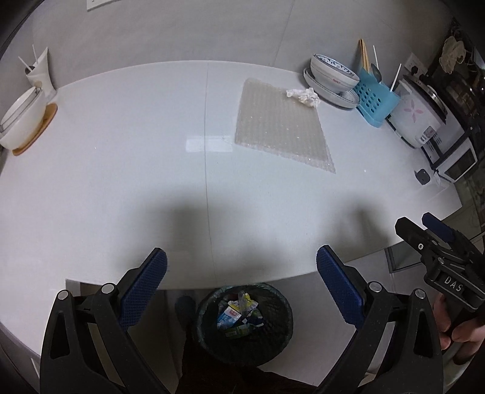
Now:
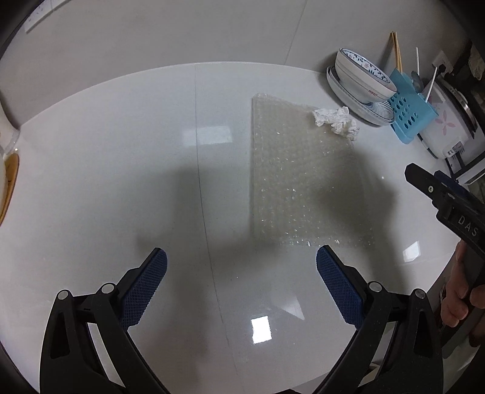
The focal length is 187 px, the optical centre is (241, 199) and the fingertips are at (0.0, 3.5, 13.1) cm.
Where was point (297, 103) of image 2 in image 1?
[276, 86]
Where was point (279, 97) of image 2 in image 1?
[263, 81]
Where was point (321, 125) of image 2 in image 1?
[290, 97]
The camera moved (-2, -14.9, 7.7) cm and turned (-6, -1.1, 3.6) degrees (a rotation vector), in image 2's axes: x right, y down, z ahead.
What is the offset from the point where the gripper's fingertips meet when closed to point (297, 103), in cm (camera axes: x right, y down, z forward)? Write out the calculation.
Match in image 1: (276, 86)
Lens distortion: too large to triangulate
Estimated depth ≈ 28.1 cm
Right of the camera ≈ 9.7 cm
Down from the camera ≈ -16.6 cm
Offset = (right, down, depth) − fingertips = (9.7, -16.6, 28.1) − (0.0, 3.5, 13.1) = (9.7, -20.1, 15.0) cm
Would the fingertips close on that exact spot? no
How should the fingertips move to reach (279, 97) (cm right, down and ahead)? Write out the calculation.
Match in image 1: (263, 81)
Lens distortion: too large to triangulate
Estimated depth ≈ 27.9 cm
Right of the camera ≈ 6.4 cm
Down from the camera ≈ -17.3 cm
Offset = (right, down, depth) − fingertips = (6.4, -17.3, 27.9) − (0.0, 3.5, 13.1) = (6.4, -20.8, 14.8) cm
Would the fingertips close on that exact spot? no
